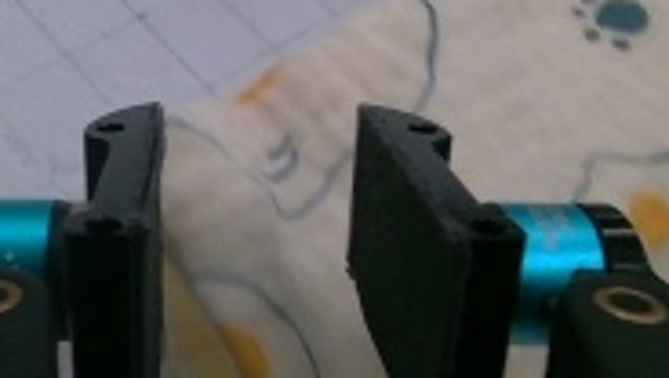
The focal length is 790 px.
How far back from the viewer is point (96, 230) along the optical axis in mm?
73

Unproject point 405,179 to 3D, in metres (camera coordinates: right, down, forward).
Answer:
(0.007, -0.001, 0.091)

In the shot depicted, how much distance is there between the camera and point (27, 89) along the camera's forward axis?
150 mm

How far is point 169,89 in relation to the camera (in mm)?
161

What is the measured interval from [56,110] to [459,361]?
102mm

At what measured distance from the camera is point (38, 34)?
6.22 inches

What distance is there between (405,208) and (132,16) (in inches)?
4.01

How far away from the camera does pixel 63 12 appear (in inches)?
6.40

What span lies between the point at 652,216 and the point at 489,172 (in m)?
0.033

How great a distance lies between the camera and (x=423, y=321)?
3.34 inches

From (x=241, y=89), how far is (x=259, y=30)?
0.064 feet

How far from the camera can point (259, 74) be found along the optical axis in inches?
6.67

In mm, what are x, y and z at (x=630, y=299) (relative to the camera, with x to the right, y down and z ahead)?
(26, 10, 78)

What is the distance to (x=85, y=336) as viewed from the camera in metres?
0.074

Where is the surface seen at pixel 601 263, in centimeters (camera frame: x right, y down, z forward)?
(2.6, 0.7, 8.5)

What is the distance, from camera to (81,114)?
0.151 meters
